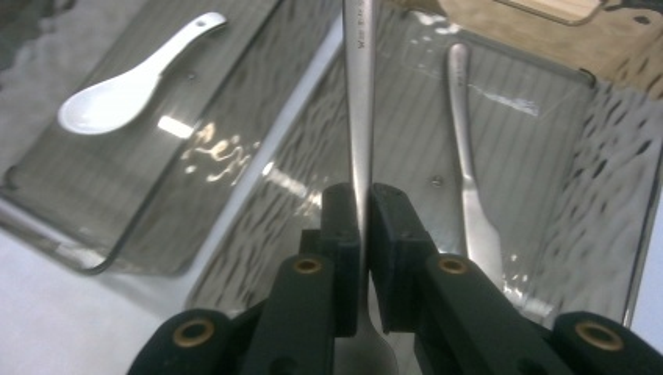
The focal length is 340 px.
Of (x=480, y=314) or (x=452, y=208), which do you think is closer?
(x=480, y=314)

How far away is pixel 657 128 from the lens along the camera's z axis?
0.16 m

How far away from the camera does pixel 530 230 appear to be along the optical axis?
0.695ft

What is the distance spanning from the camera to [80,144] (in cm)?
23.9

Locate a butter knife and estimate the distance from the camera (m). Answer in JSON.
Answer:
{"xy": [471, 194], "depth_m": 0.219}

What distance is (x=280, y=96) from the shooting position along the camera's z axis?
0.23m

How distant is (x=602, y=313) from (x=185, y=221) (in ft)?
0.65

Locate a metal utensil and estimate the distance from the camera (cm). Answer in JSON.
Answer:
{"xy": [360, 117], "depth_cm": 9.3}

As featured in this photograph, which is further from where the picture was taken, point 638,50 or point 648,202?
point 638,50

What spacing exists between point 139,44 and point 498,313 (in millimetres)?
303

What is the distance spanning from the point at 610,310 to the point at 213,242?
8.08 inches

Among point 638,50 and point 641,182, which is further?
point 638,50

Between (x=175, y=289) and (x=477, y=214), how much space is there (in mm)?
194

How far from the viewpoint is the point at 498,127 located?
234 millimetres

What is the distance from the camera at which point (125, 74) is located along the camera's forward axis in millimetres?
238

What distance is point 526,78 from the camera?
0.804 ft

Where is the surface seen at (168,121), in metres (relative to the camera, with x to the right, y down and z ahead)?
(-0.116, -0.048, 0.242)

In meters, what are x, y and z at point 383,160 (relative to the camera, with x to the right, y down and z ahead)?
(0.036, -0.018, 0.229)

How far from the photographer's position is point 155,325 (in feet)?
0.67
